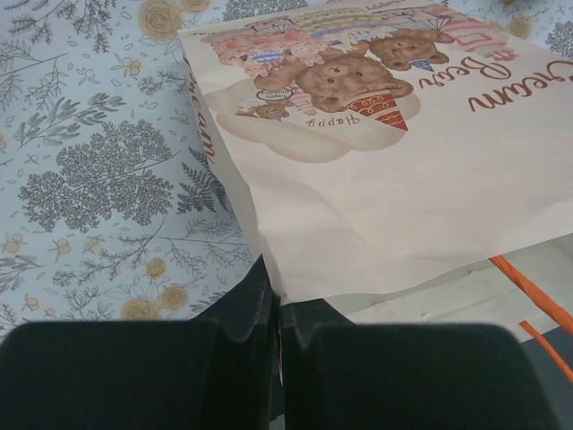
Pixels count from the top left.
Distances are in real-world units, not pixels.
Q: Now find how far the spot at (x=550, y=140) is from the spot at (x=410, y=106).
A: roughly 0.063 metres
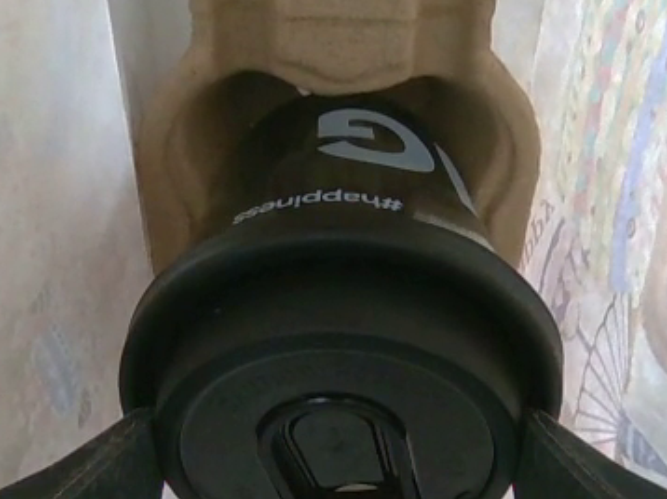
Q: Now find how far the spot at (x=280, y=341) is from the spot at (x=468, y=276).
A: roughly 0.037 metres
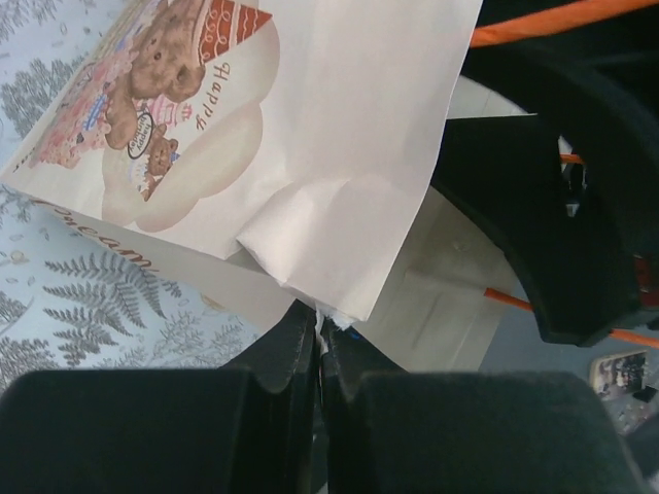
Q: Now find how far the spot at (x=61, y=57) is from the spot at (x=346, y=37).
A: roughly 0.287 metres
